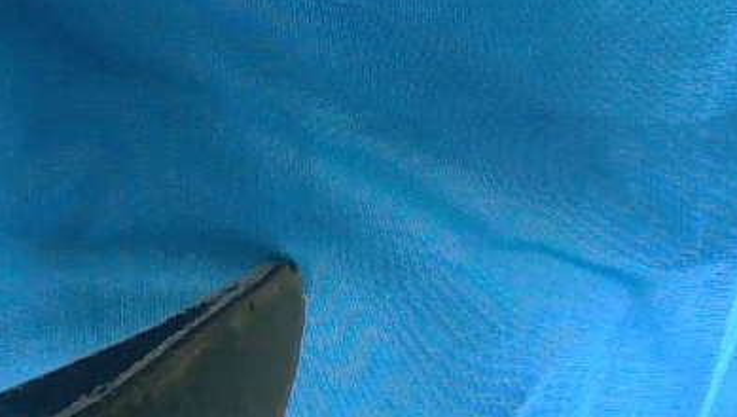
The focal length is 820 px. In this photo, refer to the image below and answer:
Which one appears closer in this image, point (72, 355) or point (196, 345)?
point (196, 345)

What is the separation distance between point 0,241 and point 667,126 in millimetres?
122

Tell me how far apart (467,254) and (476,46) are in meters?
0.044

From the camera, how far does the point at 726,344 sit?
199mm

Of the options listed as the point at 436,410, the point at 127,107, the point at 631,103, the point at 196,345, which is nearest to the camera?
the point at 196,345

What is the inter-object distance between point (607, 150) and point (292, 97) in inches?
2.53

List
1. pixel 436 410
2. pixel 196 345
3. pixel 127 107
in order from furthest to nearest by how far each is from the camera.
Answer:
pixel 436 410, pixel 127 107, pixel 196 345

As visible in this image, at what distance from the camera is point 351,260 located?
0.525 feet

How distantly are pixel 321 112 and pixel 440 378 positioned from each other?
6.8 centimetres

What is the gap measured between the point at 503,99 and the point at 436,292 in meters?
0.043

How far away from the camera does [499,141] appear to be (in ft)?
0.507

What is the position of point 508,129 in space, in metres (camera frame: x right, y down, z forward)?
(0.027, -0.015, 0.154)

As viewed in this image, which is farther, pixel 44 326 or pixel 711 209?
pixel 711 209

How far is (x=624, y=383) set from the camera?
0.196m

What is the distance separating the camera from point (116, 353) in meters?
0.110

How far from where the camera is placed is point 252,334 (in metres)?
0.132

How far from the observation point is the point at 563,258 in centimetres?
17.2

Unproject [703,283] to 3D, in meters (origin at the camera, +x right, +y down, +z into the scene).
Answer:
(0.080, 0.018, 0.187)

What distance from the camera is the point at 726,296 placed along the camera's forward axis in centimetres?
19.1

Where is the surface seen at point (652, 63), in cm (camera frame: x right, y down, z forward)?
(5.6, -2.9, 15.4)

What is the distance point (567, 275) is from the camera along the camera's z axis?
175 millimetres

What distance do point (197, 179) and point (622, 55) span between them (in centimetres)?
8.0

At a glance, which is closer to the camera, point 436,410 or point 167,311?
point 167,311
